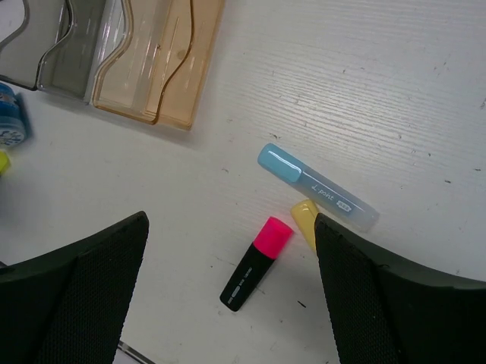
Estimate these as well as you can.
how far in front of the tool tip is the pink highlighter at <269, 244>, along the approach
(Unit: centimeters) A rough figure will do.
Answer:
approximately 5 cm
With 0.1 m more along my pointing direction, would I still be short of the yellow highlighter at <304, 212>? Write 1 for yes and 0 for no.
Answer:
0
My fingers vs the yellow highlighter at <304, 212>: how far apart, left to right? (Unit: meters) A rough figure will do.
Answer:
right by 0.06 m
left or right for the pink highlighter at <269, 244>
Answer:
right
